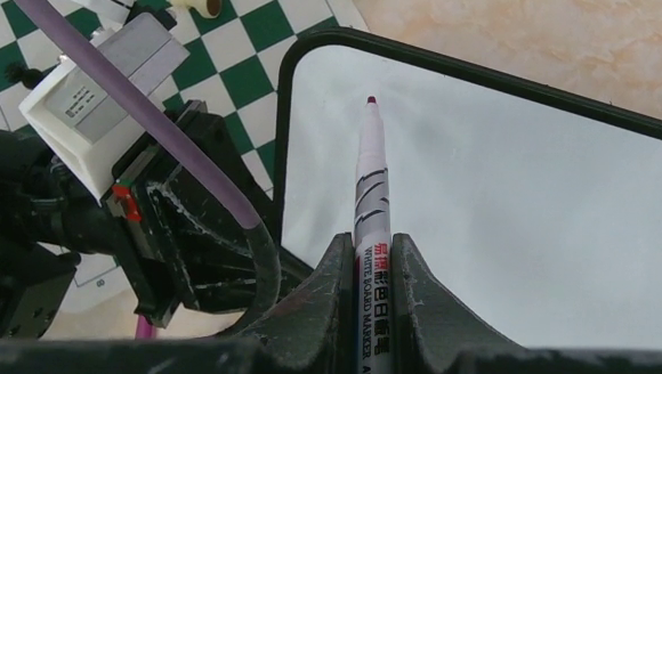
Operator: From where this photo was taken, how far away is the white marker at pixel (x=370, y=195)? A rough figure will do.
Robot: about 14 centimetres
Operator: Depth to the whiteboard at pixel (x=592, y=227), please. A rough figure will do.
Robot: about 19 centimetres
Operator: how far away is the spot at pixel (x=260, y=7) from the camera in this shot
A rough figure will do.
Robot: about 43 centimetres
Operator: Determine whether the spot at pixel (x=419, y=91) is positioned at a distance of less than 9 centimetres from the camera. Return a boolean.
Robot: false
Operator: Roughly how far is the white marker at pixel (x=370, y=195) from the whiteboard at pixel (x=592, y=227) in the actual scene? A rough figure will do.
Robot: about 11 centimetres
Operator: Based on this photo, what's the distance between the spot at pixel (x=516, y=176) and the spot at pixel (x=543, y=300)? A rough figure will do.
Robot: about 9 centimetres
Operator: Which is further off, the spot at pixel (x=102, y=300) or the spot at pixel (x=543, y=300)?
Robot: the spot at pixel (x=102, y=300)
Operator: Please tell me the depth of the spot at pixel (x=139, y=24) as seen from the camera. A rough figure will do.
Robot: about 20 centimetres
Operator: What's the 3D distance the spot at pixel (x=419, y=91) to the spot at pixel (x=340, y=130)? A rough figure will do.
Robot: about 4 centimetres
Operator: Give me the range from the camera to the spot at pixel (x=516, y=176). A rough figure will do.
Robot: about 18 centimetres
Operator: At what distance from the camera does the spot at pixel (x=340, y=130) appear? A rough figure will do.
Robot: about 19 centimetres
